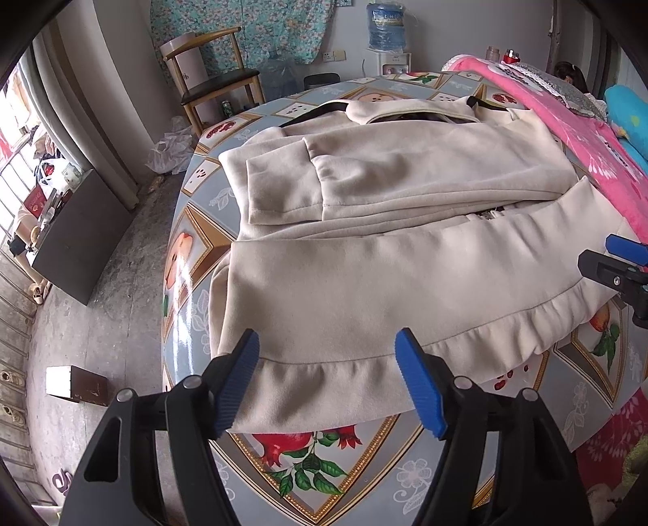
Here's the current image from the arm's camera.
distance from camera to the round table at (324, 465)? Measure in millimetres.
It's about 120 mm away.
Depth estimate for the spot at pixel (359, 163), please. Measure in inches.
It's roughly 8.5 in from the lens.
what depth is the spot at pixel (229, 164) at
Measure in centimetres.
About 25.8 cm from the camera.
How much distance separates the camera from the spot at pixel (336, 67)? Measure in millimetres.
Maybe 1325 mm.
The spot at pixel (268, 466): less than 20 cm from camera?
yes
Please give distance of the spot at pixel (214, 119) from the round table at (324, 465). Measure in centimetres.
About 180.3 cm, straight-line.
